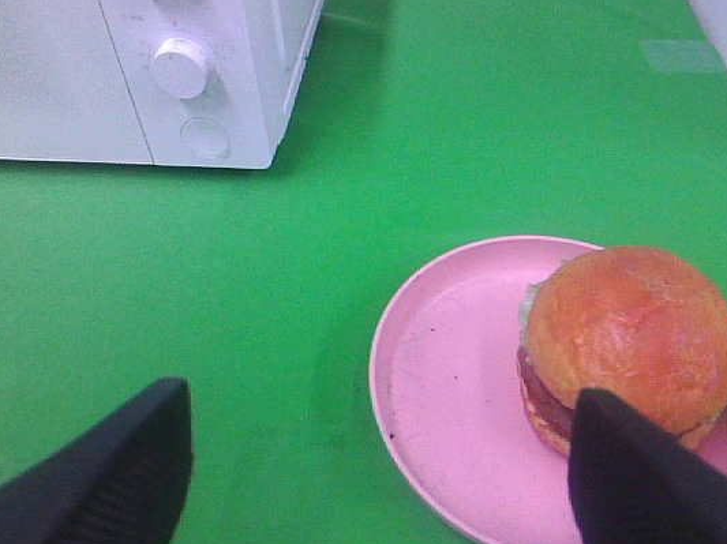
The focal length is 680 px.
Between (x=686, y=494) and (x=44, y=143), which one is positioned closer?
(x=686, y=494)

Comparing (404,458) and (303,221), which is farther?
(303,221)

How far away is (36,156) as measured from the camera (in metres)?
0.54

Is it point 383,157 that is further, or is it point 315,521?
point 383,157

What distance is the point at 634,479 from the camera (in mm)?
97

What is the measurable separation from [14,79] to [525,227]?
1.235 ft

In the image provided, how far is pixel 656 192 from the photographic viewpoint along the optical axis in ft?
1.69

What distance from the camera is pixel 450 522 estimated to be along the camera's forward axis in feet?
1.09

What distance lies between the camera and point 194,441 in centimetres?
39.4

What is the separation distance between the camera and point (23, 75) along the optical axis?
18.97 inches

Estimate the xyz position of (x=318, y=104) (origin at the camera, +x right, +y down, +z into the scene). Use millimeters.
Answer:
(-40, -150, 608)

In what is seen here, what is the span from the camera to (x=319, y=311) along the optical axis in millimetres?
452

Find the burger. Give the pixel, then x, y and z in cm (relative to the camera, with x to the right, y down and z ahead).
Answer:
(632,340), at (11.3, 2.9, 28.6)

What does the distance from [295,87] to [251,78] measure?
121mm

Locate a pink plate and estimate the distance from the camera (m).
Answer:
(456, 374), 0.402 m

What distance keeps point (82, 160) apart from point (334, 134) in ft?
0.65

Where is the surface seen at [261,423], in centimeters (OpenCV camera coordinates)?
(-5.9, 8.7, 39.9)

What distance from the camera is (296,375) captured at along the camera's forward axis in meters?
0.42
